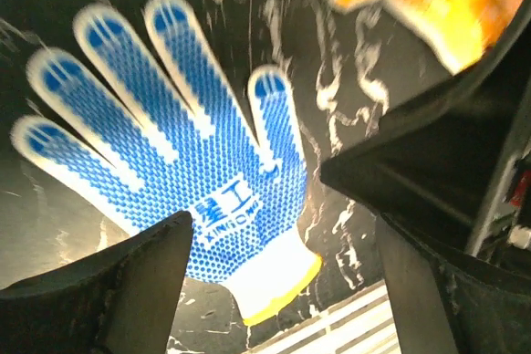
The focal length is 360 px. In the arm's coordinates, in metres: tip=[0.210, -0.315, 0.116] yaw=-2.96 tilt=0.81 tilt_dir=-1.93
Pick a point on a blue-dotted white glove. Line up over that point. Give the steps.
Blue-dotted white glove: pixel (165, 151)
Where the gripper would land: (215, 178)
Gap right in the image ≈ -0.030 m
Gap up in the image ≈ 0.019 m
Image right, in the arm's axes = (cos(yaw), sin(yaw)) = (cos(-2.96), sin(-2.96)) = (-0.984, -0.181)
Image up, in the arm's axes = (-sin(yaw), cos(yaw)) = (0.181, -0.984)
Move = gap right × image right + gap up × image up = -0.030 × (-0.984, -0.181) + 0.019 × (0.181, -0.984) = (0.033, -0.013) m
Target = tip + move = (0.210, -0.315) + (0.033, -0.013) = (0.243, -0.328) m
Distance to move = √(0.033² + (-0.013)²) = 0.035 m
Lined up before moving (within 0.02 m)? 0.035 ≥ 0.02, so no
